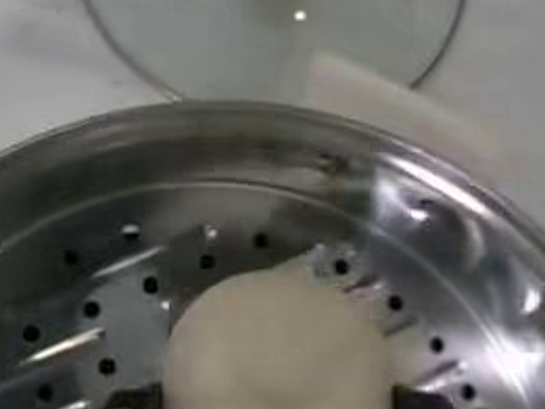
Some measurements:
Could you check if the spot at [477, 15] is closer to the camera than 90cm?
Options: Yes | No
Yes
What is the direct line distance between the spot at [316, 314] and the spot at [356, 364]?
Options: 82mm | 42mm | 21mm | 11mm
21mm
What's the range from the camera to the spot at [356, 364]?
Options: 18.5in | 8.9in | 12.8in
8.9in
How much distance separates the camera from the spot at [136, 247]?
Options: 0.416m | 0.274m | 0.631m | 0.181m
0.274m
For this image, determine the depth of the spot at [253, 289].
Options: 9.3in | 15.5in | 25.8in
9.3in
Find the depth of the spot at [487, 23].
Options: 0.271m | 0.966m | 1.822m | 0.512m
0.512m
